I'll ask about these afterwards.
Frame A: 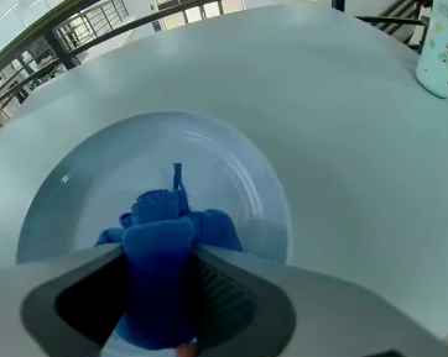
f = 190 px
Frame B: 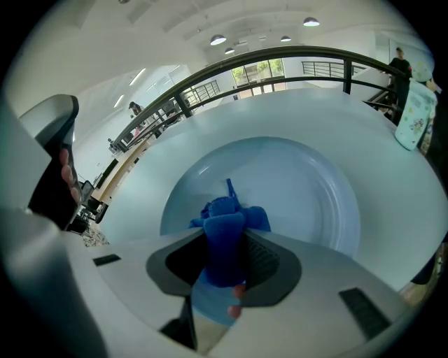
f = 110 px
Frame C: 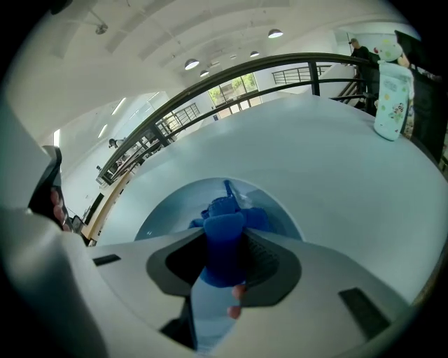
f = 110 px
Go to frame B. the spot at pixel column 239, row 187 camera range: 16.5 cm.
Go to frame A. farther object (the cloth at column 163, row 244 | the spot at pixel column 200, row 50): The spot at pixel column 200, row 50.
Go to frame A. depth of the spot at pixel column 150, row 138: 20.3 cm.
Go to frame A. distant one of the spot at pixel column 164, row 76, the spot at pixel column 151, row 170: The spot at pixel column 164, row 76.
